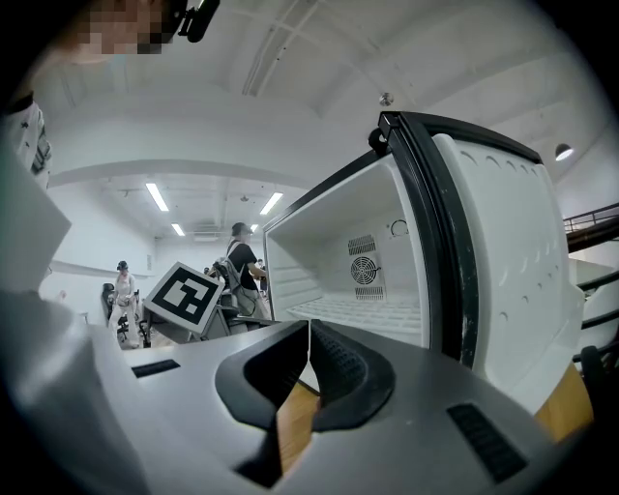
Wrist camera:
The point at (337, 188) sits 22.1 cm from the camera.
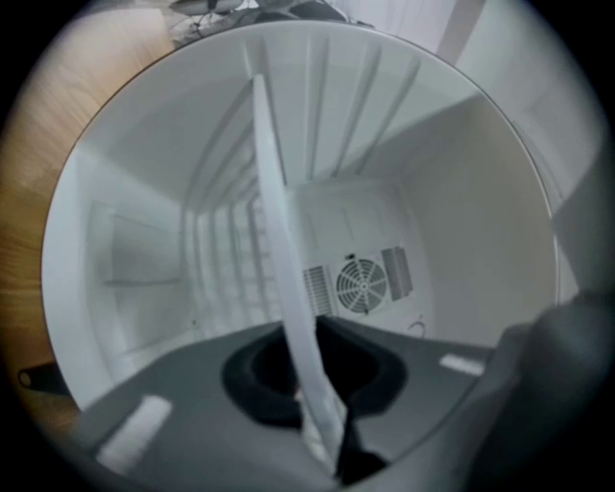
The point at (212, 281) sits 19.1 cm from the camera.
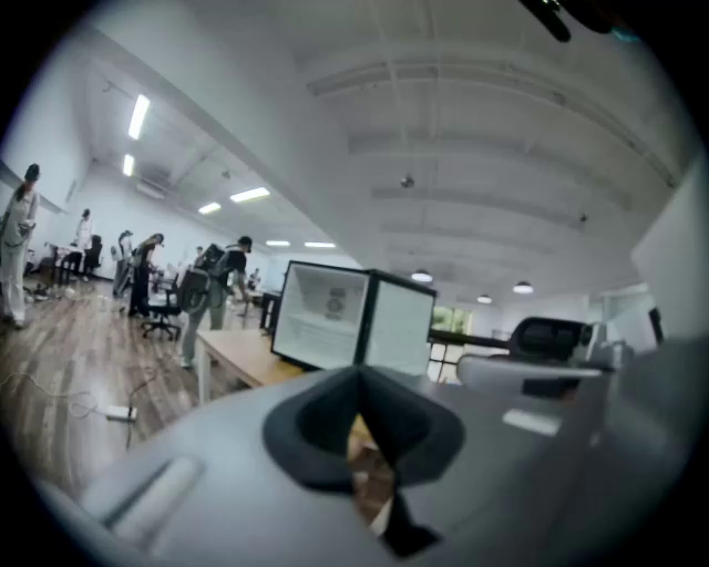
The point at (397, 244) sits 496.9 cm from the camera.
